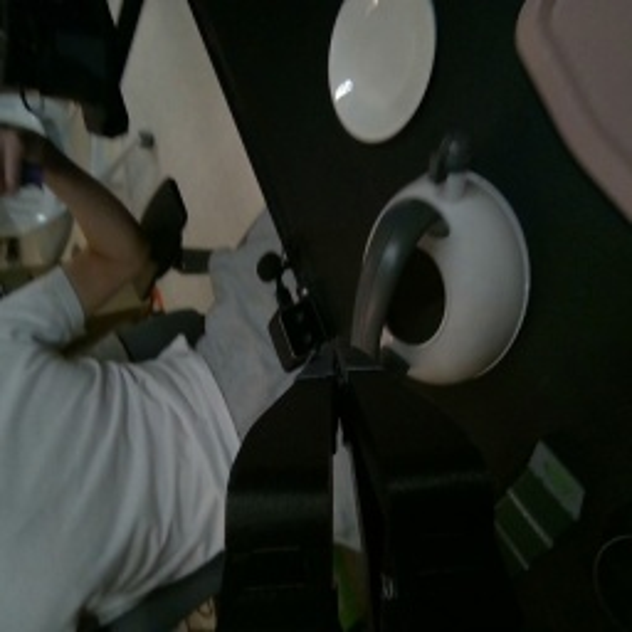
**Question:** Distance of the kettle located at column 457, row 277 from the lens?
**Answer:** 0.253 m

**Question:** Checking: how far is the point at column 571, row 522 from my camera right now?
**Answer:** 0.266 m

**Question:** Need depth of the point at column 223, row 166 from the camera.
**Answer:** 1.600 m

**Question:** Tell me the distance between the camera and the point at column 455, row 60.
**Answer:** 0.301 m

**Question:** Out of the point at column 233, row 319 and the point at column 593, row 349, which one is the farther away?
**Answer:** the point at column 233, row 319

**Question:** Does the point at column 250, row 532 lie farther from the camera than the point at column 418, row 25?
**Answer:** no

